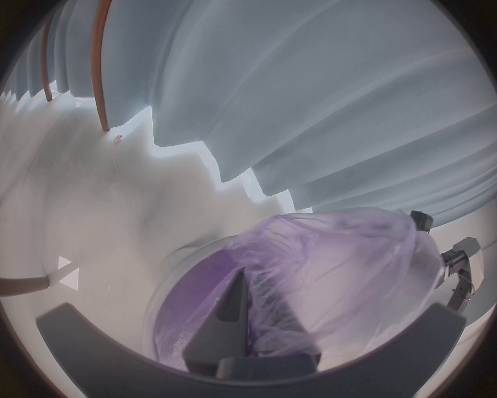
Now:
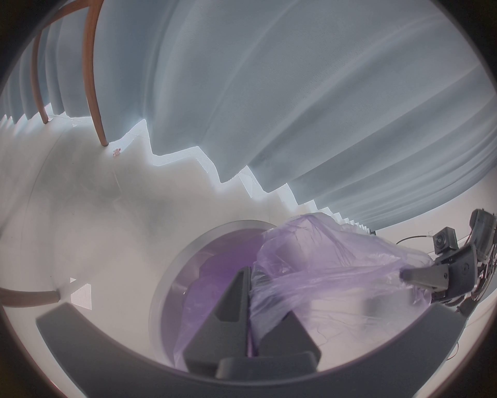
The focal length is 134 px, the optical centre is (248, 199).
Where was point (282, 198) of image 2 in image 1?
[280, 202]
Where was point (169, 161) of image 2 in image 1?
[170, 154]
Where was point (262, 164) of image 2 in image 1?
[266, 167]
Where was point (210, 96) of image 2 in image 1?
[221, 91]
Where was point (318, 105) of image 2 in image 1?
[331, 116]
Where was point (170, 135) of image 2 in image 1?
[174, 128]
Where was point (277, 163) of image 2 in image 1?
[281, 169]
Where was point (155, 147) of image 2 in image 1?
[158, 137]
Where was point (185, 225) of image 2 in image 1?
[181, 222]
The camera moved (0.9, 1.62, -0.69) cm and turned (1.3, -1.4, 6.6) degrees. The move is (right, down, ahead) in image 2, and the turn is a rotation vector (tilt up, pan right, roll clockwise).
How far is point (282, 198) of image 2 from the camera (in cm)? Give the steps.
In image 1: (280, 202)
Lens distortion: small
Without the rotation = (280, 202) rotated by (-1.3, 1.4, -6.6) degrees = (284, 201)
Parallax in y = 201 − 198 = 3 px, too small to triangulate
Depth by eye ≈ 63.4 cm
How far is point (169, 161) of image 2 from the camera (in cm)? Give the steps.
In image 1: (170, 154)
Lens distortion: too large to triangulate
Depth by eye ≈ 36.9 cm
